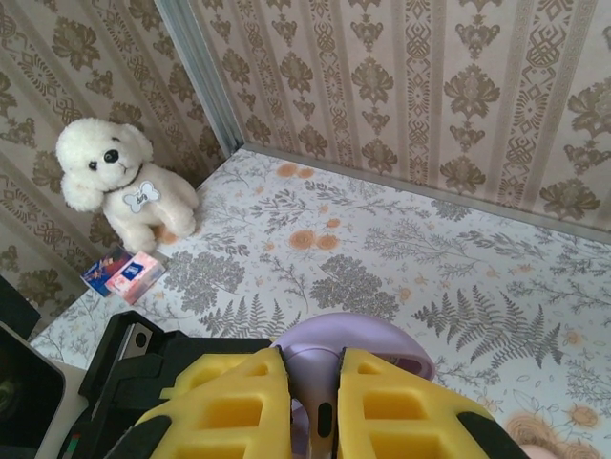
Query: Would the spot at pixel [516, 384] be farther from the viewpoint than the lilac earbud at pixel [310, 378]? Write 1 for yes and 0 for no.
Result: 1
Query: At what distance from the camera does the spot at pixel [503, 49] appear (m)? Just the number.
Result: 0.416
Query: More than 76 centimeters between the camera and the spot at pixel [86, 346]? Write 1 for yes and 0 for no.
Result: 0
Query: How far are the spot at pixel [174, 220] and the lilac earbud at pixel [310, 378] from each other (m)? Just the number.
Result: 0.581
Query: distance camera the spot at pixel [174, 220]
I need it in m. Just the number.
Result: 0.621
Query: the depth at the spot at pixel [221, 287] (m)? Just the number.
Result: 0.552
